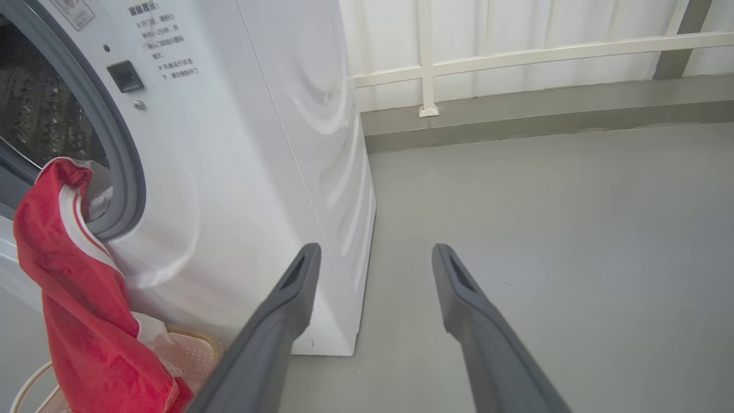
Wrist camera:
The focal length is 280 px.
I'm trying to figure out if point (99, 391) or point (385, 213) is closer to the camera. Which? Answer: It's point (99, 391).
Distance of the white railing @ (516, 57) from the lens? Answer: Close to 32.5 in.
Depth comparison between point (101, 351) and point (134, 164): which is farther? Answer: point (101, 351)
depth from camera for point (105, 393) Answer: 13.5 in or so.
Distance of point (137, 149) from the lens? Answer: Its depth is about 10.0 in.
